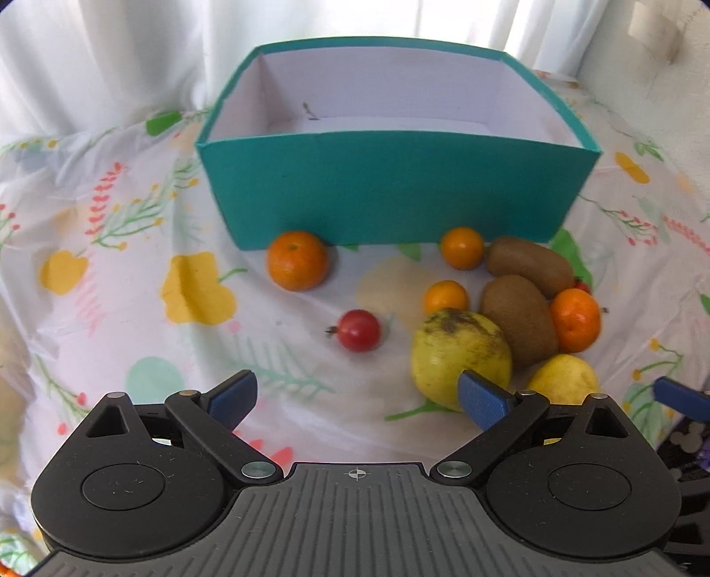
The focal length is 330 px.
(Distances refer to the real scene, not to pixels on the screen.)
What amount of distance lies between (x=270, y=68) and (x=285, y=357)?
309mm

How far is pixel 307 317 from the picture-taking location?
235 mm

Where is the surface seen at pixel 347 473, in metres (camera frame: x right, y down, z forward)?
(-0.002, 0.037, 0.060)

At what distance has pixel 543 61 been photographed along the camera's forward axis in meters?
0.468

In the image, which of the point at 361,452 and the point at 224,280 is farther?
the point at 224,280

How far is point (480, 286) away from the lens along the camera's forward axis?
0.810 ft

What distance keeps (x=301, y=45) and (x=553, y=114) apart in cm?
26.5

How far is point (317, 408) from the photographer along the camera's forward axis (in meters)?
0.202

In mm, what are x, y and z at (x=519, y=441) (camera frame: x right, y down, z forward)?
(41, 37, 70)

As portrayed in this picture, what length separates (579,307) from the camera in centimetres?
19.3

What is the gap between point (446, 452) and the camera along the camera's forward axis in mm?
187

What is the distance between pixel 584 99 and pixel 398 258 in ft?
1.947

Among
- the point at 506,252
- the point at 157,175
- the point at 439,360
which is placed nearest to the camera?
the point at 439,360

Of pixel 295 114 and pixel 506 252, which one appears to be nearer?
pixel 506 252

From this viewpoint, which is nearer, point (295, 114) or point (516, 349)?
point (516, 349)

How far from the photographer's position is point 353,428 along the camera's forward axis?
7.71 inches

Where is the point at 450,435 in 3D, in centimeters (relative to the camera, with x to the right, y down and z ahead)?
(6.1, 9.1, 19.3)

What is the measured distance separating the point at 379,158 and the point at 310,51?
215 millimetres

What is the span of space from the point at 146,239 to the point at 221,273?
105mm

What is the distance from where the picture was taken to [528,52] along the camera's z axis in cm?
44.1

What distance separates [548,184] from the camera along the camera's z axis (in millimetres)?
204

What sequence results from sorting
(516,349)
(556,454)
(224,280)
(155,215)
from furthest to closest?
(155,215), (224,280), (516,349), (556,454)

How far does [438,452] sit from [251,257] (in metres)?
0.203
